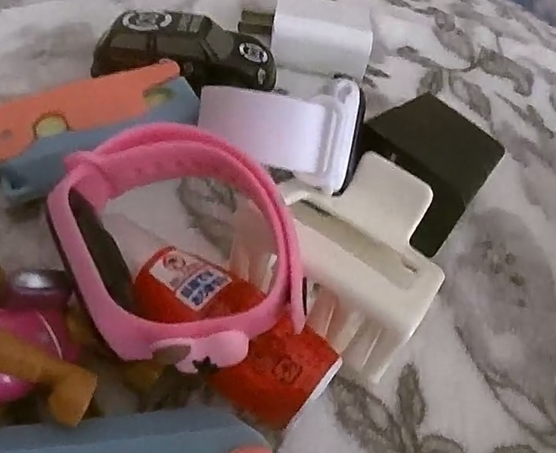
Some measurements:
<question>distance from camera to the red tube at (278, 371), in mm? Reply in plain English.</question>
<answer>That's 102 millimetres.</answer>
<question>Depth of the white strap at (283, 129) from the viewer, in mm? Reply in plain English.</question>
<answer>About 126 millimetres.</answer>
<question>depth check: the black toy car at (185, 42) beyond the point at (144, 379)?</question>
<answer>Yes</answer>
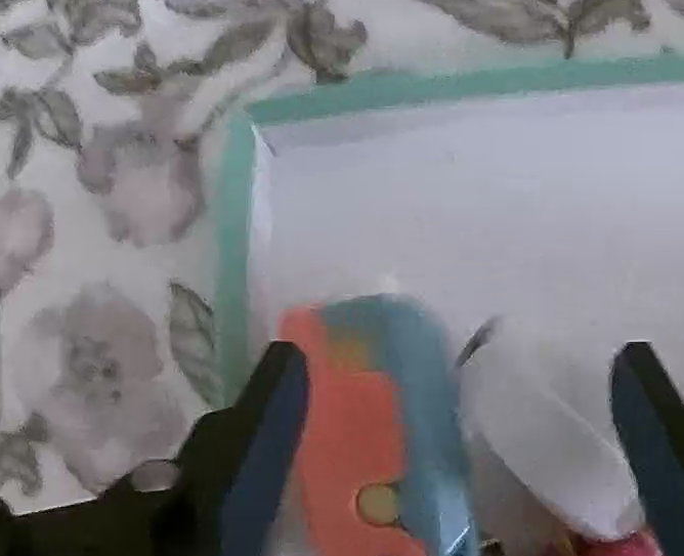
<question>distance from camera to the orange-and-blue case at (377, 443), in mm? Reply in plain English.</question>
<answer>That's 138 millimetres.</answer>
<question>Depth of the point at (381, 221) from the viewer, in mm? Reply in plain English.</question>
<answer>About 205 millimetres.</answer>
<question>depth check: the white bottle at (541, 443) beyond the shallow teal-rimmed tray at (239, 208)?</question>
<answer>No</answer>
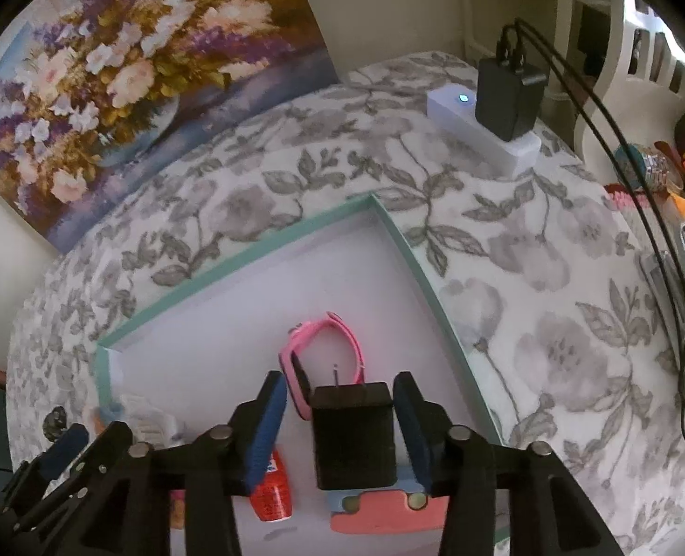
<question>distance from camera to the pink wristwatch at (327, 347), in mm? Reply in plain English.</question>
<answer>That's 180 millimetres.</answer>
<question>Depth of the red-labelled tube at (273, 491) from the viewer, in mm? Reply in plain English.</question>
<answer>About 130 millimetres.</answer>
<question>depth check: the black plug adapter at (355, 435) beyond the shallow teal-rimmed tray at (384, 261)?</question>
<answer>No</answer>
